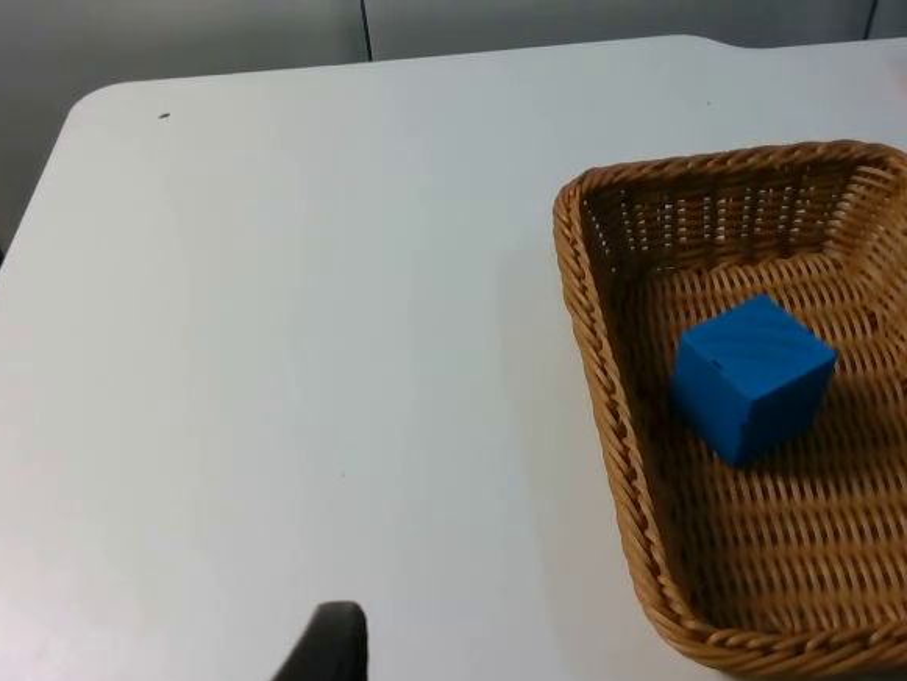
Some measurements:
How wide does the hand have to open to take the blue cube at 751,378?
69 millimetres
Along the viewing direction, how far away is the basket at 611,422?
424 millimetres
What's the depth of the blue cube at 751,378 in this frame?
432 millimetres
